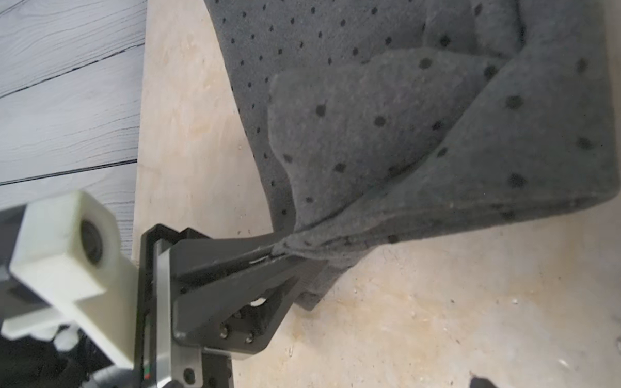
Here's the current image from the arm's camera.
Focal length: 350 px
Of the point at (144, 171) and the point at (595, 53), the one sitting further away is the point at (144, 171).
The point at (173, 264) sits 192 millimetres from the camera.
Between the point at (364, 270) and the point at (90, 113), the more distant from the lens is the point at (90, 113).
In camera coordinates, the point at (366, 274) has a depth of 200 millimetres.
